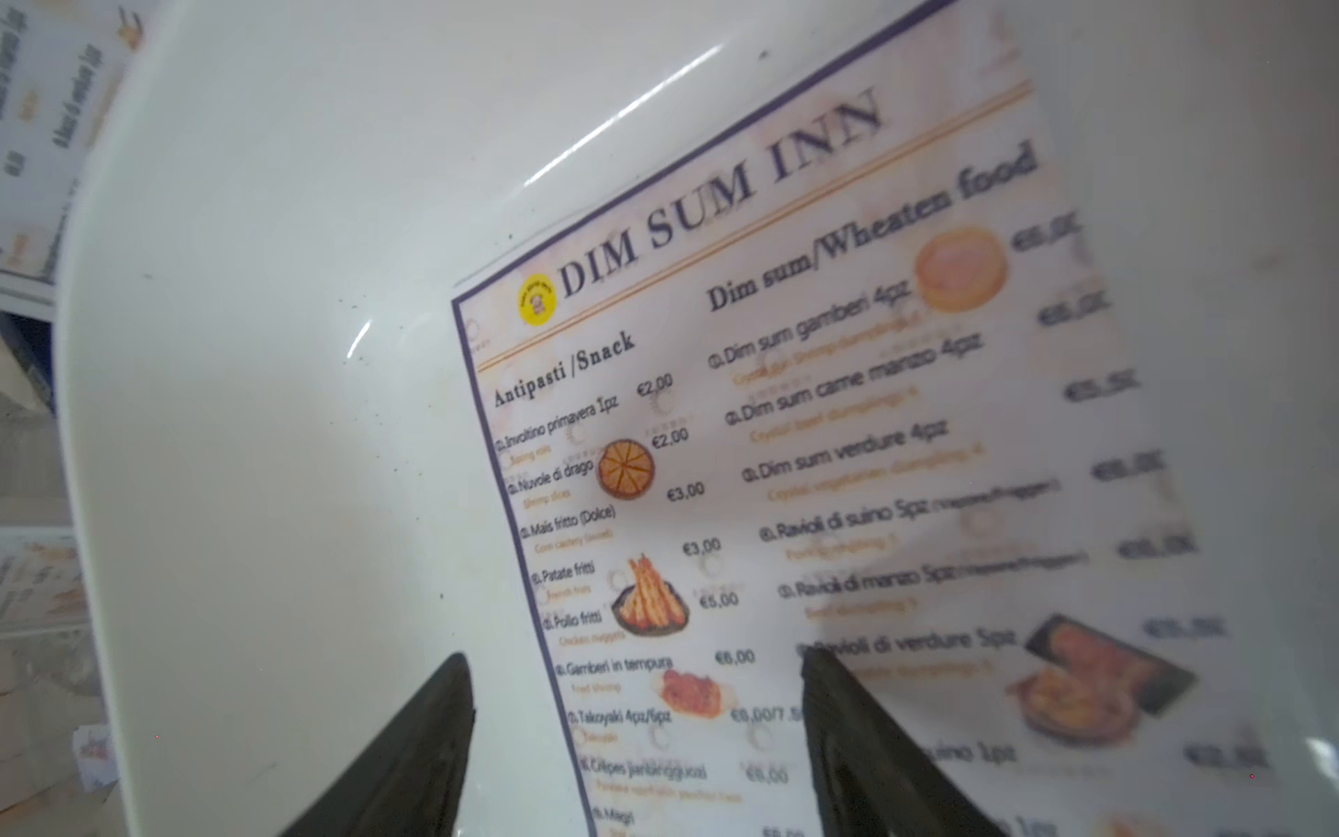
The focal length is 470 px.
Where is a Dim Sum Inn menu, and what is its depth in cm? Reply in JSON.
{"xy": [820, 434], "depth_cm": 9.6}
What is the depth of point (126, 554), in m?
0.131
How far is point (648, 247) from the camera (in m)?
0.109
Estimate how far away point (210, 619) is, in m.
0.140
